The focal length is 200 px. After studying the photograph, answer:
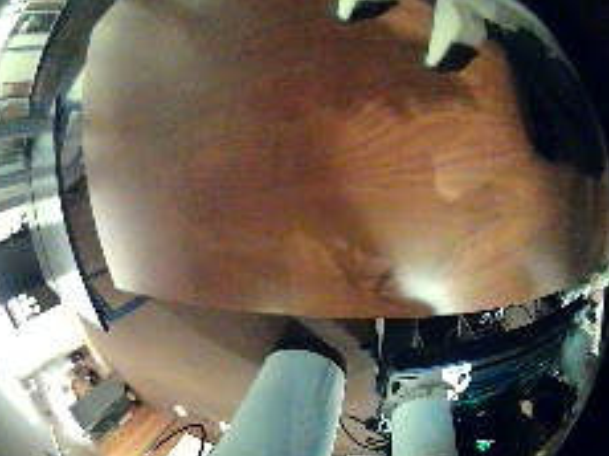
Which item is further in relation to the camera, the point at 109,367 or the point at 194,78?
the point at 109,367

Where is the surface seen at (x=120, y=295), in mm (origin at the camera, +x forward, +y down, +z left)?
(1424, 686, 1883)

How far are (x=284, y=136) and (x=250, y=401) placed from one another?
1059mm

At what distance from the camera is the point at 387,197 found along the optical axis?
0.14m

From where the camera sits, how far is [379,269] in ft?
0.51

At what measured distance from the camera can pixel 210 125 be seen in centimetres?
15.4

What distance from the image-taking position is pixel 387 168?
137 mm

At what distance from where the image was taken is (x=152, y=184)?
0.18 metres

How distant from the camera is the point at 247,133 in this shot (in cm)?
15.0

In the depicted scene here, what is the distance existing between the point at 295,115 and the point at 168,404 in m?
4.46

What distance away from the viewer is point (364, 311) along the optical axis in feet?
0.54

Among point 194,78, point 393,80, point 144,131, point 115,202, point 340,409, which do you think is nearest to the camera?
point 393,80

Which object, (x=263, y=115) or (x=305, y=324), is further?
(x=305, y=324)

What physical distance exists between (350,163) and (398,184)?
0.122 ft

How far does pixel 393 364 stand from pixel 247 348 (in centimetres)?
129.8

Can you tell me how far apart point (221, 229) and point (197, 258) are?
50 millimetres

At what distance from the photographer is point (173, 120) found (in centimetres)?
16.0

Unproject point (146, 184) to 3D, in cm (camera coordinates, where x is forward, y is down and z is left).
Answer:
(18.3, -5.5, 18.0)

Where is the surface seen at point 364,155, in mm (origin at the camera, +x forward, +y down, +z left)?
(138, -52, -43)

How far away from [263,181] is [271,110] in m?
0.06

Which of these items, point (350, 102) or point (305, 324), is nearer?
point (350, 102)

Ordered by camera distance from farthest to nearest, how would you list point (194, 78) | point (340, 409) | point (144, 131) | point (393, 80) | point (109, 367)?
1. point (109, 367)
2. point (340, 409)
3. point (144, 131)
4. point (194, 78)
5. point (393, 80)

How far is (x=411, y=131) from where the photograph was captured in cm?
12.8
